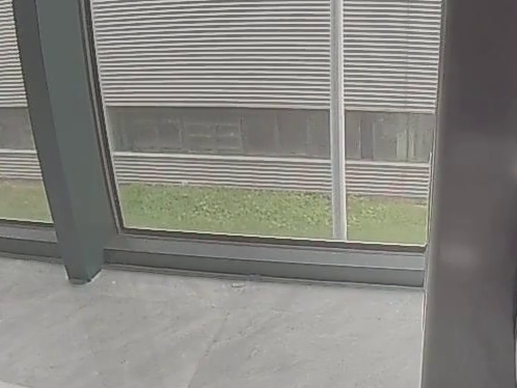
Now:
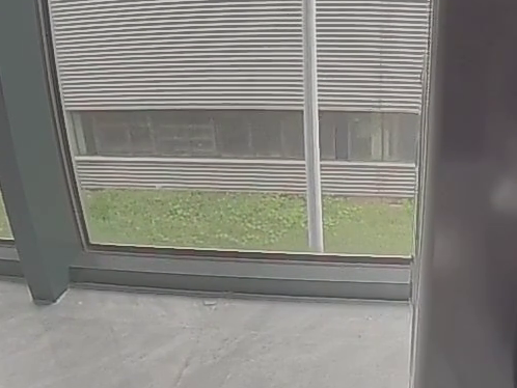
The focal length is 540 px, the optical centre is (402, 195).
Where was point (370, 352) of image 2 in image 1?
[388, 333]
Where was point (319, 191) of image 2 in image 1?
[343, 189]
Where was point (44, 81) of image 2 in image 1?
[85, 73]
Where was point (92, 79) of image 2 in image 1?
[127, 74]
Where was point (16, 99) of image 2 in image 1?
[58, 89]
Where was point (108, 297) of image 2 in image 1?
[140, 277]
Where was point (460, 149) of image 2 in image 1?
[463, 124]
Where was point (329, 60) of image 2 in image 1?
[355, 60]
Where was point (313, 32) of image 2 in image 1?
[340, 33]
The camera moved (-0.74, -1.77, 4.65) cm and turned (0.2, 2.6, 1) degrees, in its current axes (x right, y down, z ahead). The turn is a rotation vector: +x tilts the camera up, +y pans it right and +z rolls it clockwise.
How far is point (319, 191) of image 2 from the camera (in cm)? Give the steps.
In image 1: (343, 189)
Lens distortion: small
With the camera's turn undone = (343, 189) rotated by (-0.2, -2.6, -1) degrees = (318, 192)
Parallax in x = 318 - 319 = -1 px, too small to triangulate
Depth ≈ 107.9 cm
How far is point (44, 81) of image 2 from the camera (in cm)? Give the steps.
In image 1: (85, 73)
Lens distortion: too large to triangulate
Depth ≈ 96.8 cm
